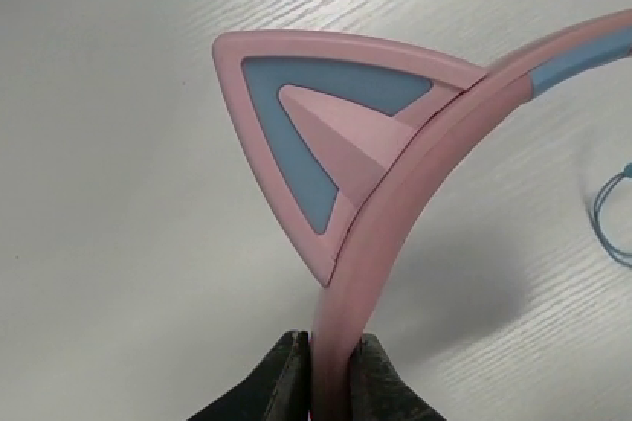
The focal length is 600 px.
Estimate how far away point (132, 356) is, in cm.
28.5
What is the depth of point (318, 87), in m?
0.114
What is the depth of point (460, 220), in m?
0.295
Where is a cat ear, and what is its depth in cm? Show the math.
Pixel: (327, 109)
Edge pixels: (218, 37), (390, 167)
Size in the image = √((390 − 218)² + (167 − 37)²) = 216 px
Actual size ≈ 4.0 cm
Depth = focal length × actual size / size in the image = 600 × 4.0 / 216 = 11.1 cm
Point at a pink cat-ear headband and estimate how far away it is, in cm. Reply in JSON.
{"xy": [354, 125], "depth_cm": 11.5}
